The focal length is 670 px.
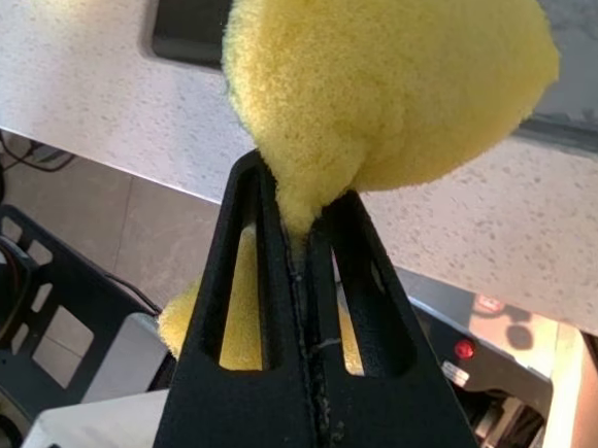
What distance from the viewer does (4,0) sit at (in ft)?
2.047

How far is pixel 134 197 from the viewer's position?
5.544 feet

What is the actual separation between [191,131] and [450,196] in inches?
8.27

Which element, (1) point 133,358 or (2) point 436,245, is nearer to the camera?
(2) point 436,245

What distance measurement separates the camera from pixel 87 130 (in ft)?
1.914

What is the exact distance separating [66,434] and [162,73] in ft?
1.025

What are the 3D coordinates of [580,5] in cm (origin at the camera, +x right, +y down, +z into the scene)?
(23.1, -18.1, 57.5)

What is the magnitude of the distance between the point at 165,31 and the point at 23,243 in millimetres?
255

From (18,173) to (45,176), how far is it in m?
0.124

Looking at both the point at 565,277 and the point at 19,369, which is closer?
the point at 565,277

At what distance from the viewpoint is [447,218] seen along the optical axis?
1.443ft

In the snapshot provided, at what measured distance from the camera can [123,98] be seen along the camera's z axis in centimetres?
56.1

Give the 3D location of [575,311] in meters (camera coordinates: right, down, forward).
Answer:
(0.161, 0.051, 0.417)

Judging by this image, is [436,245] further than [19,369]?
No

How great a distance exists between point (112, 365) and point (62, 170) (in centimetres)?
135.7

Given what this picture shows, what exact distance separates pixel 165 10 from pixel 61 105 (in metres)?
0.133

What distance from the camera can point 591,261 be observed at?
40.7 centimetres

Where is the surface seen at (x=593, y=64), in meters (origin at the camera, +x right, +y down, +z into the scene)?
(0.241, -0.133, 0.580)

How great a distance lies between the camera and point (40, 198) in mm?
1858

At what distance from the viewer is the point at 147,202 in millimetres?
1667

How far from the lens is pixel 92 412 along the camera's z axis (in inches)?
13.90
